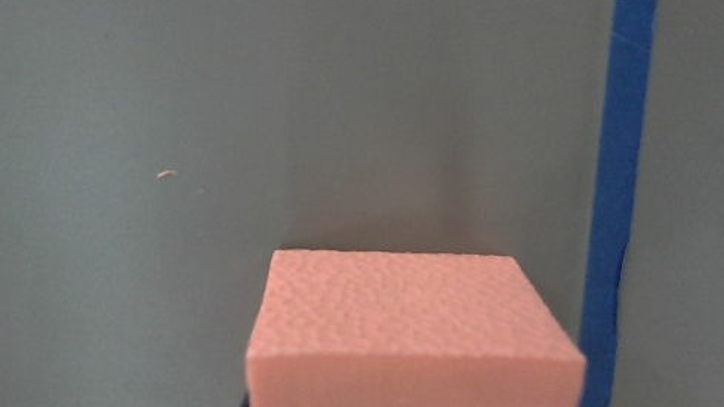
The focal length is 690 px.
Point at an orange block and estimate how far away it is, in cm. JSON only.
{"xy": [418, 378], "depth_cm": 11.7}
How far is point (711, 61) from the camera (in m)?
0.163
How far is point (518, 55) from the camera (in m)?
0.165
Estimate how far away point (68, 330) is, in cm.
18.0
